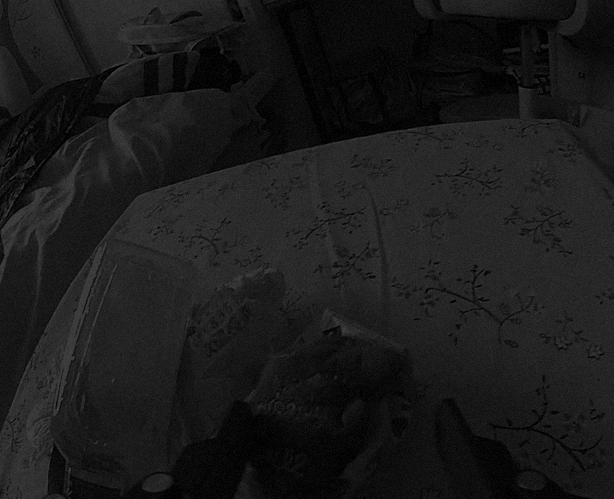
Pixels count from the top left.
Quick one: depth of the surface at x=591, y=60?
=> approximately 67.8 cm
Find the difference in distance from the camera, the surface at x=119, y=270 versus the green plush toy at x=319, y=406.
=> approximately 5.7 cm
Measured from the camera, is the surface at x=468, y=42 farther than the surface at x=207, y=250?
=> yes
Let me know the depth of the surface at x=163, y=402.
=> approximately 15.2 cm
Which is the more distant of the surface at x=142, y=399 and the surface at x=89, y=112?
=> the surface at x=89, y=112
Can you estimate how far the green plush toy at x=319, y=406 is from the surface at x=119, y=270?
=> approximately 11.6 cm
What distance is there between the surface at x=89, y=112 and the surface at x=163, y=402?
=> approximately 74.0 cm
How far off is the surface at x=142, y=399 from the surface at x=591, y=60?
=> approximately 110.3 cm
